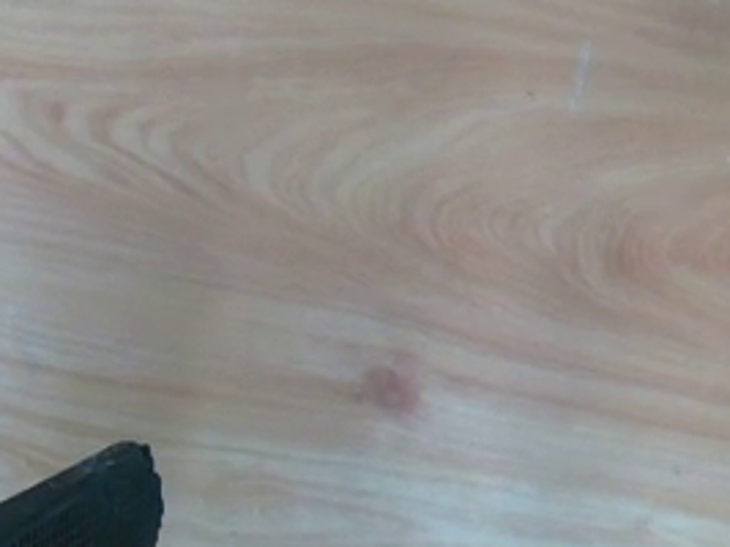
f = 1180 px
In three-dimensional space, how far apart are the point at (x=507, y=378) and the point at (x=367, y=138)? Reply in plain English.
Around 0.075 m, point to point.
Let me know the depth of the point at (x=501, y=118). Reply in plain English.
It's roughly 0.328 m from the lens.
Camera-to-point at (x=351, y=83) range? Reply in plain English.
It's about 0.318 m away.
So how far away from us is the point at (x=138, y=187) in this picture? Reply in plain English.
Estimated at 0.303 m.
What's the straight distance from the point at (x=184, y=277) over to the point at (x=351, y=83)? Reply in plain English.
Estimated: 0.068 m.
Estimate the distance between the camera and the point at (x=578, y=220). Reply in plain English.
Somewhere near 0.330 m.
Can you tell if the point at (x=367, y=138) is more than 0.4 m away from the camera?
no
